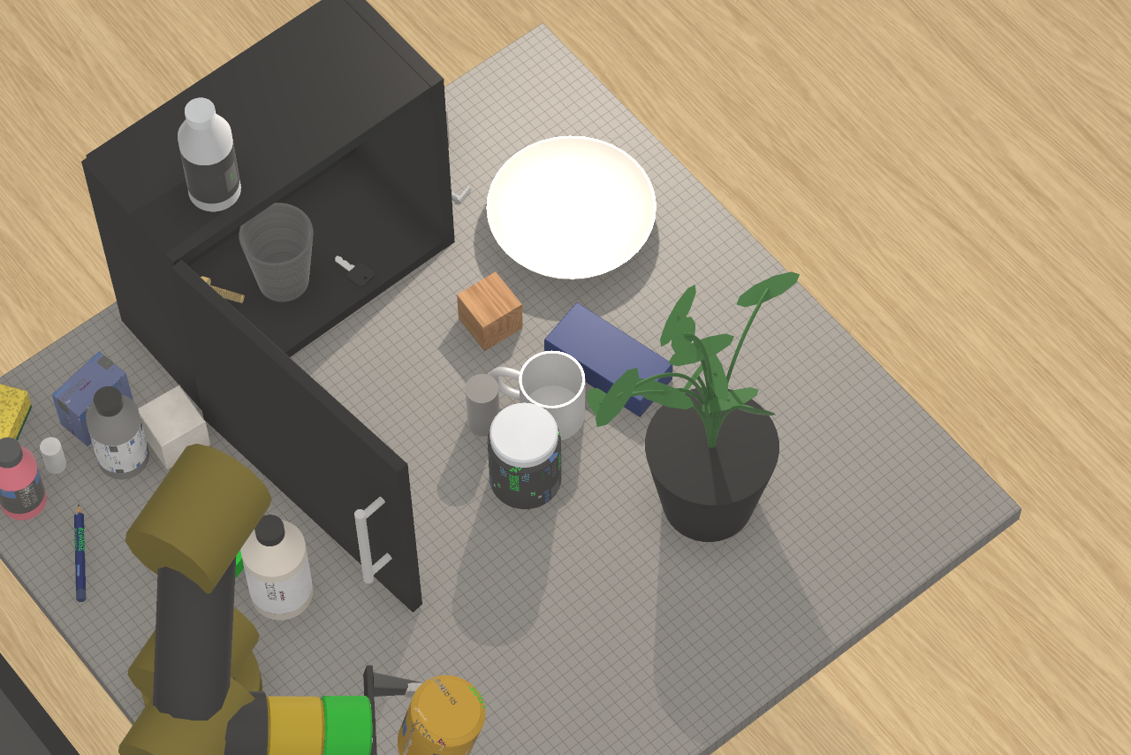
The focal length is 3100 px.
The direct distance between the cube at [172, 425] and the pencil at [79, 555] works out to 17 cm.
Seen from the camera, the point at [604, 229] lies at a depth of 352 cm.
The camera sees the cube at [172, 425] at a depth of 333 cm.
